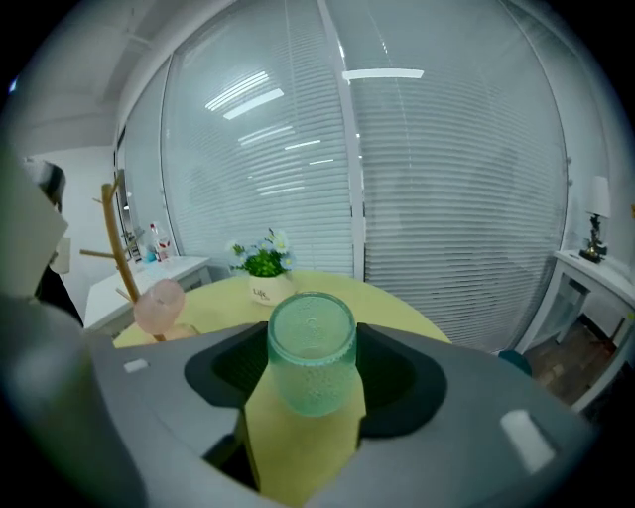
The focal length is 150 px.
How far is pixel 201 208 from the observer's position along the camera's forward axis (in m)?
0.627

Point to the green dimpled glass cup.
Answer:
(313, 358)

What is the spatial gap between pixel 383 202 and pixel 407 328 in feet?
1.147

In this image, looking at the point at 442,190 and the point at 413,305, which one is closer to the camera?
the point at 442,190

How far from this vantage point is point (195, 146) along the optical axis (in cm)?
51.5

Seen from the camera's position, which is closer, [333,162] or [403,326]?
[403,326]

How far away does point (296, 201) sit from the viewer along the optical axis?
50.8 centimetres

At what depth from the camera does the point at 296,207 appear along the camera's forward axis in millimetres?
516

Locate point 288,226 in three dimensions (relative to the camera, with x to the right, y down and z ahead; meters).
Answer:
(-0.107, -0.093, 0.550)

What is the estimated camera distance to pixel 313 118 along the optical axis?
38.8 cm

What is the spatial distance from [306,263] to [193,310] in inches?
16.23

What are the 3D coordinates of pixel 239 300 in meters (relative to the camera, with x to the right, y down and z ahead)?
(-0.223, 0.140, 0.394)

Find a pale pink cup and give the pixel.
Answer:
[160, 303]

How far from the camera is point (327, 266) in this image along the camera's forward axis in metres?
0.565

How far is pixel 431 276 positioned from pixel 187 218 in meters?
1.191

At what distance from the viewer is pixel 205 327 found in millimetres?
282

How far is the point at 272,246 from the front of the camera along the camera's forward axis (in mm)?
311

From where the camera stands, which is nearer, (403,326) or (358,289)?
(403,326)

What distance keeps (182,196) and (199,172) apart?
0.219m
